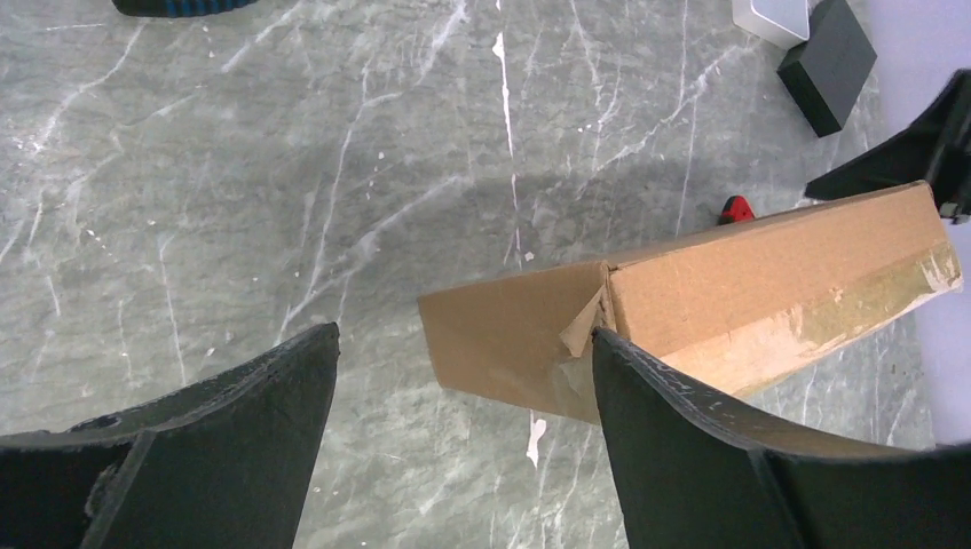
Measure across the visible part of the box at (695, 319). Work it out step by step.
True size: about 31.0 cm
Edges: (437, 379), (956, 259)
Size in pixels = sqrt((956 - 437)^2 + (379 - 259)^2) = 533 px
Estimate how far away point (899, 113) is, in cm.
69.4
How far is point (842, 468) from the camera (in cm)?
4.6
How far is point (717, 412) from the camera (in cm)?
8.3
